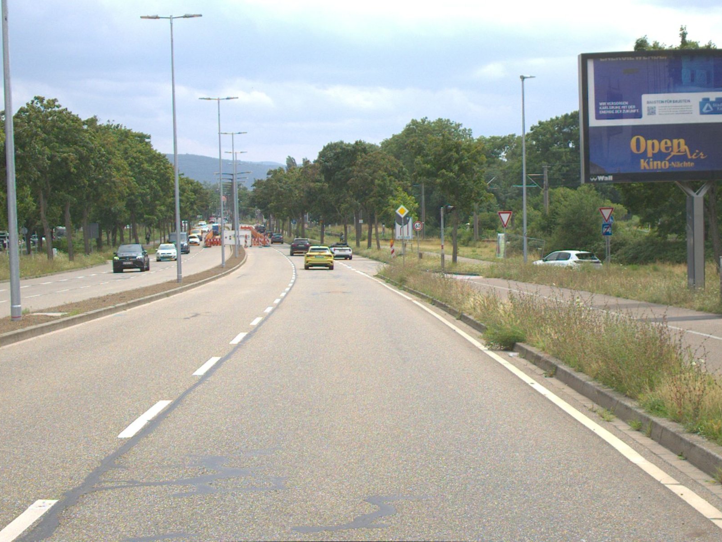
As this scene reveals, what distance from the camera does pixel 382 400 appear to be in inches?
585

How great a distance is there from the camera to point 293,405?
14481 mm

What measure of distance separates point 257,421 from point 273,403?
4.74ft

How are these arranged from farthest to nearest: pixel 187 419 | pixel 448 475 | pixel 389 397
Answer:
pixel 389 397 → pixel 187 419 → pixel 448 475

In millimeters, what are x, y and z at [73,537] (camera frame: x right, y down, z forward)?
(-1478, 1361, 7933)

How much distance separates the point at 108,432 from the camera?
1231 cm

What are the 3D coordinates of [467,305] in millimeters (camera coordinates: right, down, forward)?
(2313, 751, 33742)

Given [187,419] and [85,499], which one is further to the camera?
[187,419]

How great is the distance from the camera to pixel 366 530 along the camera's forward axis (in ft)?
26.9

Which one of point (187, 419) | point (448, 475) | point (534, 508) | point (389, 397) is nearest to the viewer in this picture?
point (534, 508)

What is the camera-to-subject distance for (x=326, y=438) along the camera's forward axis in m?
11.9

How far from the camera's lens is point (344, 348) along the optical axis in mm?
21952

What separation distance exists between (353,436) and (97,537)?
14.2 ft

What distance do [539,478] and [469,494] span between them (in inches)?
34.9

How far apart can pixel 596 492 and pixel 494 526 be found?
4.59ft

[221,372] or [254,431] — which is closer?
[254,431]

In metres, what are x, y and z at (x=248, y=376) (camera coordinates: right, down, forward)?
(-1.25, 1.17, 17.26)

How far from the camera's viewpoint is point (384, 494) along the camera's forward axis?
932 cm

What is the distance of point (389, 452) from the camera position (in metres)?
11.0

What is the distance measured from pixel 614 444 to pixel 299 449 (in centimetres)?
240

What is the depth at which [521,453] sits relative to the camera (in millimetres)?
11152

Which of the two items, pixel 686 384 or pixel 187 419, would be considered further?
pixel 187 419

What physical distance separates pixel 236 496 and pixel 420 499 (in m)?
1.10
